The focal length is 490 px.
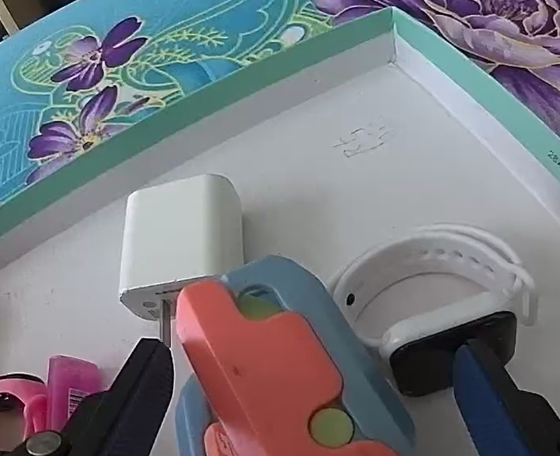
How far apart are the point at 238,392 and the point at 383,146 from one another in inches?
4.88

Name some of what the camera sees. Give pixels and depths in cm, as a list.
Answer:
- orange-and-blue cutter (289, 405): 10.6 cm

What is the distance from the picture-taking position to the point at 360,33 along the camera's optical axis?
0.674 ft

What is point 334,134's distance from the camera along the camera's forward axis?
0.204 m

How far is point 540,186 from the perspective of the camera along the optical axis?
0.532ft

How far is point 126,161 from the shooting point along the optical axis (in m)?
0.203

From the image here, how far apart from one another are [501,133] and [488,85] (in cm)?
1.9

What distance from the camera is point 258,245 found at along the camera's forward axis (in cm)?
18.2

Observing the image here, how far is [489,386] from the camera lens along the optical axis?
87 mm

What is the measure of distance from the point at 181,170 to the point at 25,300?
3.65 inches

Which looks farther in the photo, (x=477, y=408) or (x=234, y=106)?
(x=234, y=106)

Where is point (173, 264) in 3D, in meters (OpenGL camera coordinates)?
(-0.035, -0.012, -0.155)

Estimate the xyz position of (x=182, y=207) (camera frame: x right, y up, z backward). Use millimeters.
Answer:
(-34, 7, -167)

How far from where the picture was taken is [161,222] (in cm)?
16.5

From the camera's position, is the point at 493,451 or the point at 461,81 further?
the point at 461,81

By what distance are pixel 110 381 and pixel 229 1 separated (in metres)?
0.227

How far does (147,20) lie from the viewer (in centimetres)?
28.5

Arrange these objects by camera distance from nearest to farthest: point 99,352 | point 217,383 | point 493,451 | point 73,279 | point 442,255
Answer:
point 493,451
point 217,383
point 442,255
point 99,352
point 73,279
